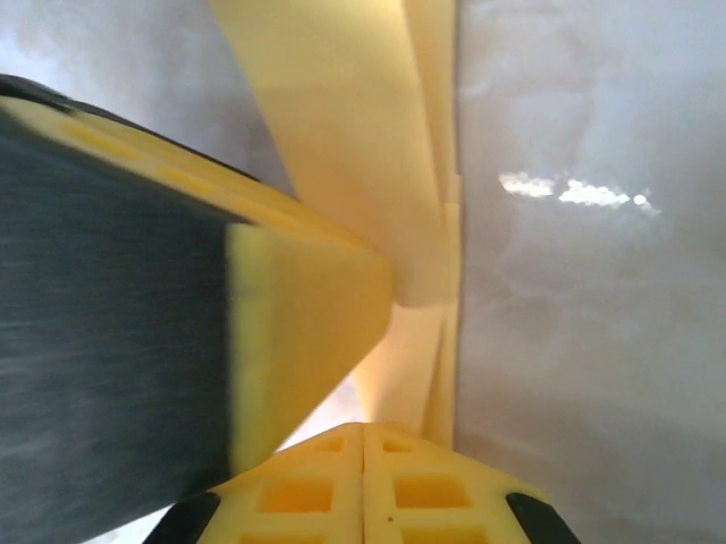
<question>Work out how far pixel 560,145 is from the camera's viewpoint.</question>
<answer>Somewhere near 0.070 m.</answer>
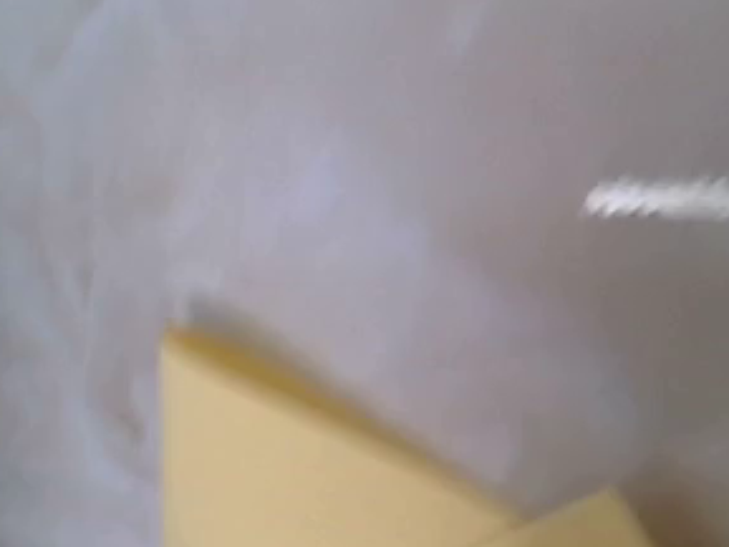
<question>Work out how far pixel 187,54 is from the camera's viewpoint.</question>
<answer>Somewhere near 0.114 m.</answer>
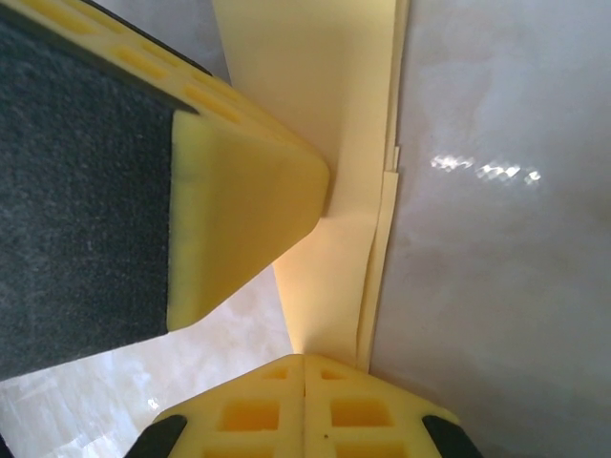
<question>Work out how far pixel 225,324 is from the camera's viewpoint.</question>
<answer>Somewhere near 0.110 m.</answer>
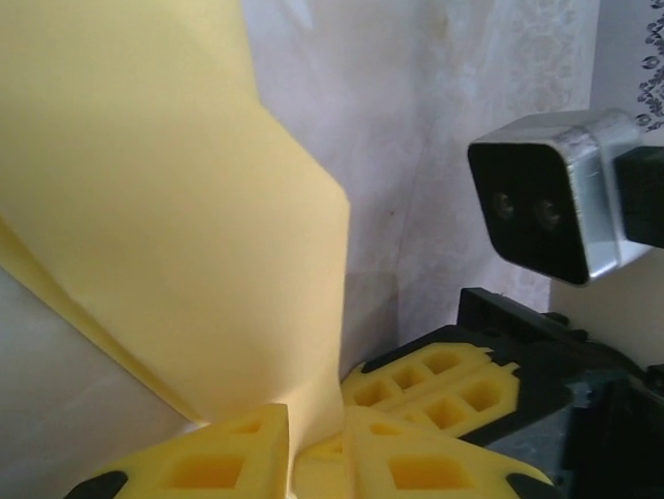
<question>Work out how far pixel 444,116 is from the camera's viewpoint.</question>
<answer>Somewhere near 0.183 m.</answer>
